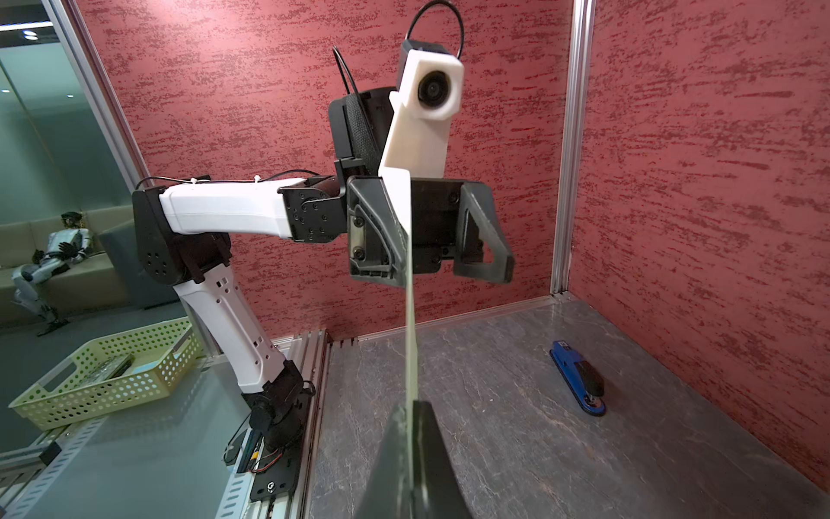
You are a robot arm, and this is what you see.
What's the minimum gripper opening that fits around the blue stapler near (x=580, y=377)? 6 centimetres
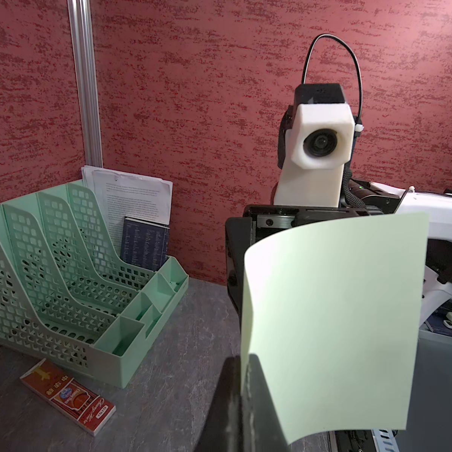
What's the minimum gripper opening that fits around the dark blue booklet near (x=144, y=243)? 13 centimetres
